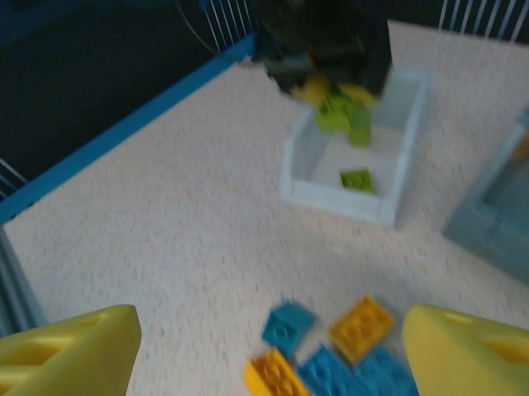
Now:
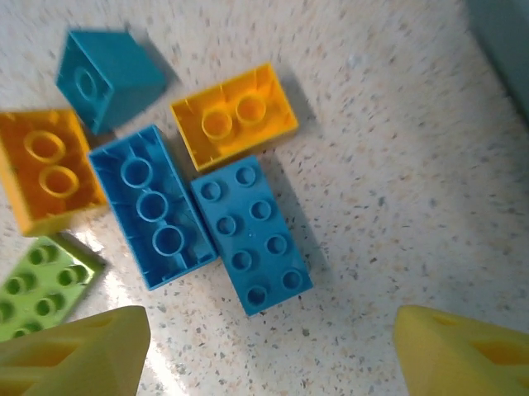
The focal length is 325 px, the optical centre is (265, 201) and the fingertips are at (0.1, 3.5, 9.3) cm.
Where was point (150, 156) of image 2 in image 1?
[324, 363]
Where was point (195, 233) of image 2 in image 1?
out of view
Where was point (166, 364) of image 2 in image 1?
out of view
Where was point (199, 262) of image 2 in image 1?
out of view
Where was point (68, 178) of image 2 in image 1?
[287, 389]
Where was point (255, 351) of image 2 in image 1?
out of view
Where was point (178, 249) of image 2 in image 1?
out of view
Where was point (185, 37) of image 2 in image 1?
[313, 294]
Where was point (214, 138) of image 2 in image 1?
[356, 341]
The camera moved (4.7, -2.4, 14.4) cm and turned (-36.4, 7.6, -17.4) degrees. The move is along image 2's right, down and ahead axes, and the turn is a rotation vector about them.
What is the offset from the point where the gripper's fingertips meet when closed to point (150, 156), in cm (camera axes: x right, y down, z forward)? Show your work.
Same point in image 1: (324, 363)
Lens distortion: small
With the camera's turn undone = (324, 363) rotated by (36.4, -7.6, 17.4) degrees = (260, 149)
Shift in x = 260 − 150 = 110 px
Pixels from centre = 260 − 265 = -5 px
Depth = (focal length × move right − pixels from centre × move ahead) / shift = (325 × 4.7 − (-5) × 14.4) / 110 = (1527.5 − (-72)) / 110 = 1599.5 / 110 = 14.5 cm
Right of the camera = (x − centre x) × depth / focal length = (150 − 265) × 14.5 / 325 = -5.1 cm
Down from the camera = (y − centre y) × depth / focal length = (156 − 201) × 14.5 / 325 = -2.0 cm
From the fingertips = (right, down, depth) − fingertips = (-5.1, -2.0, 14.5) − (0.1, 3.5, 9.3) = (-5.2, -5.5, 5.2) cm
Between the fingers? no
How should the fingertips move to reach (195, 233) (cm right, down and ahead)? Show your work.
Same point in image 1: out of view, so can't triangulate
Depth by eye ≈ 14.4 cm
Right of the camera = (x − centre x) × depth / focal length = (195 − 265) × 14.4 / 325 = -3.1 cm
Down from the camera = (y − centre y) × depth / focal length = (233 − 201) × 14.4 / 325 = 1.4 cm
From the fingertips = (right, down, depth) − fingertips = (-3.1, 1.4, 14.4) − (0.1, 3.5, 9.3) = (-3.2, -2.1, 5.1) cm
Between the fingers? no
